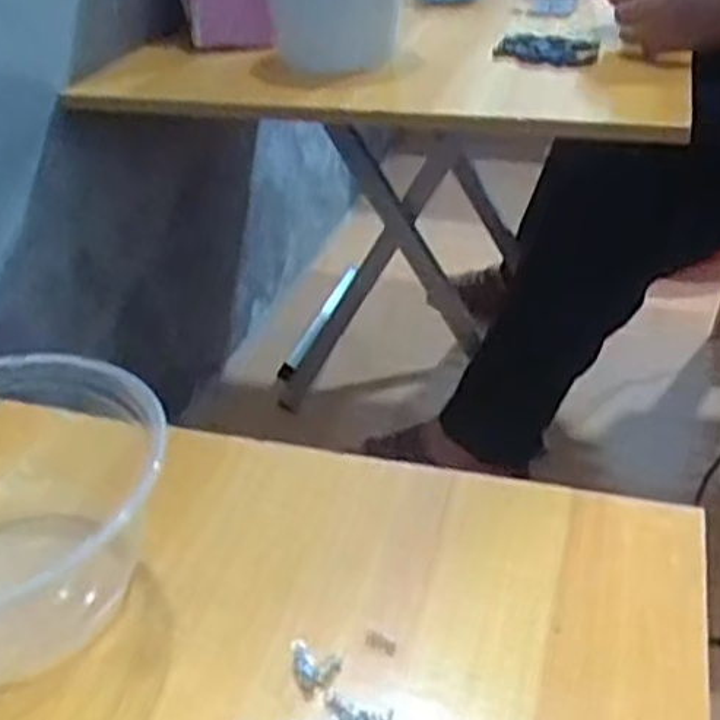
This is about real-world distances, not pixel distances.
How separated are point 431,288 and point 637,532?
0.767m

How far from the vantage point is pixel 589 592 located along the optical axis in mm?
348

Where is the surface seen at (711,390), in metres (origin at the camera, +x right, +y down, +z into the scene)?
(0.489, 0.042, 1.277)

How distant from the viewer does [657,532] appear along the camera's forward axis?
37.3 centimetres

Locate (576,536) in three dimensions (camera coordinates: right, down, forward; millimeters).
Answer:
(87, 71, 373)

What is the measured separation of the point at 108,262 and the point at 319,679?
78.7cm

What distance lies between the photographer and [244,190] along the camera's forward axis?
138.6 cm

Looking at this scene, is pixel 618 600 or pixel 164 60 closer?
pixel 618 600

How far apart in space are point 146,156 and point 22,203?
238mm

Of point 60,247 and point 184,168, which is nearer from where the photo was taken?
point 60,247

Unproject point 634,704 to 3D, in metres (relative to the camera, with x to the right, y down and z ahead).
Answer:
(0.091, 0.114, 0.308)

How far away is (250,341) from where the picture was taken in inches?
57.12

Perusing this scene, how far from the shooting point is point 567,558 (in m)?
0.364

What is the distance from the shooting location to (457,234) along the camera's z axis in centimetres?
162.2

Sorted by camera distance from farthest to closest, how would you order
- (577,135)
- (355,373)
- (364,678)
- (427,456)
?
(355,373)
(427,456)
(577,135)
(364,678)

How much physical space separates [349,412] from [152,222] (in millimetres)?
389

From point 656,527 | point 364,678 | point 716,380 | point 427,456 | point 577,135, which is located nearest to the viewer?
point 364,678

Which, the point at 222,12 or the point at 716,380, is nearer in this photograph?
the point at 222,12

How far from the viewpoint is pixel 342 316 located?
1.263 metres

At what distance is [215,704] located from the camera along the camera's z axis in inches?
12.30

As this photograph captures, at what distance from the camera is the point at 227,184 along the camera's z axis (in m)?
1.319

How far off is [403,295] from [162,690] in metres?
1.060

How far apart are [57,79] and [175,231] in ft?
1.019
